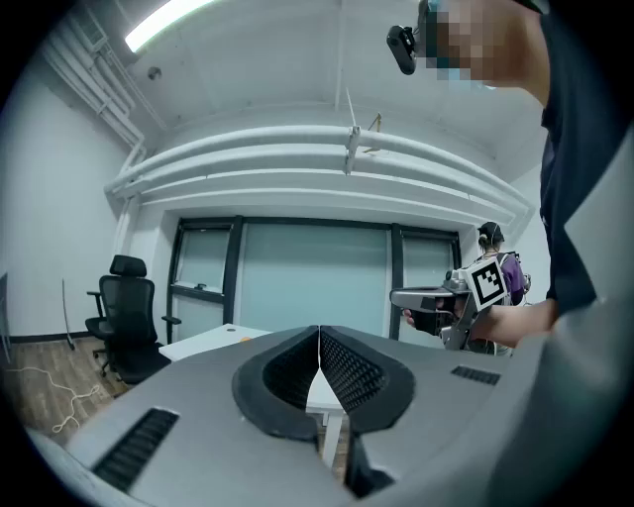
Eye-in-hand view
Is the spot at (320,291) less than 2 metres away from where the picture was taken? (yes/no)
Yes
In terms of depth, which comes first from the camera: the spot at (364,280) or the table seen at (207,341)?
The table seen at (207,341)
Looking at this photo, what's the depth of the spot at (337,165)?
About 1.05 metres
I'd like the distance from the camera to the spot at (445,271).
About 1.47 metres
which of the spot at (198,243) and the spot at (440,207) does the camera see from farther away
The spot at (198,243)
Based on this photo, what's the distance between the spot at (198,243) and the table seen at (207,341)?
About 1.39 metres
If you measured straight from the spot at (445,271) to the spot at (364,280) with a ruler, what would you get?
About 1.05 metres
